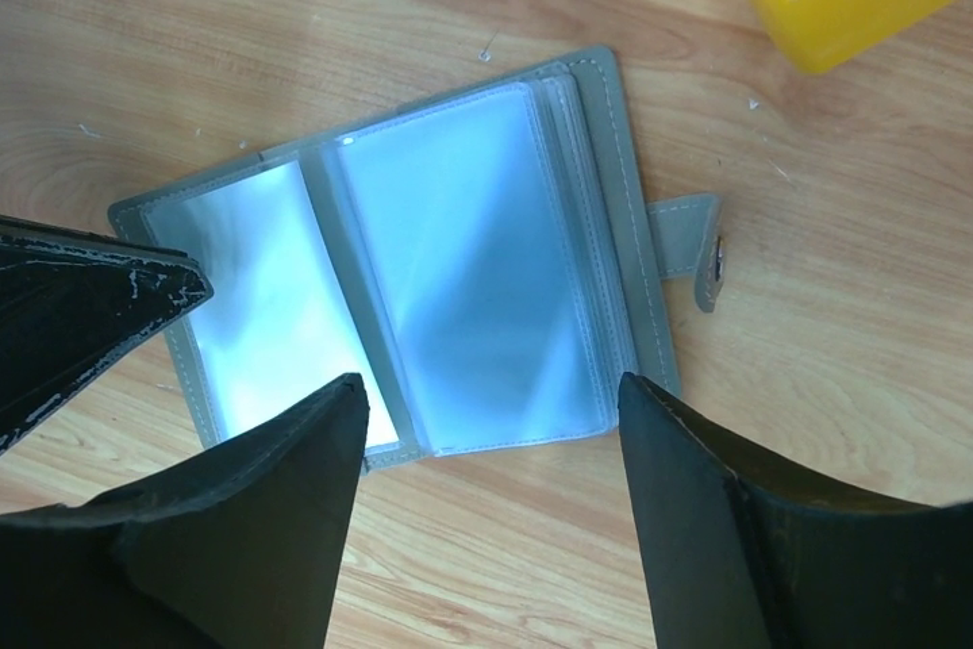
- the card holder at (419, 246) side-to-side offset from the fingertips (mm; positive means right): -14
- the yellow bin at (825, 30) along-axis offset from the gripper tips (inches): 1.1
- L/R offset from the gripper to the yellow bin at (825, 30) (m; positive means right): +0.067
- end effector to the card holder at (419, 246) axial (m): 0.035
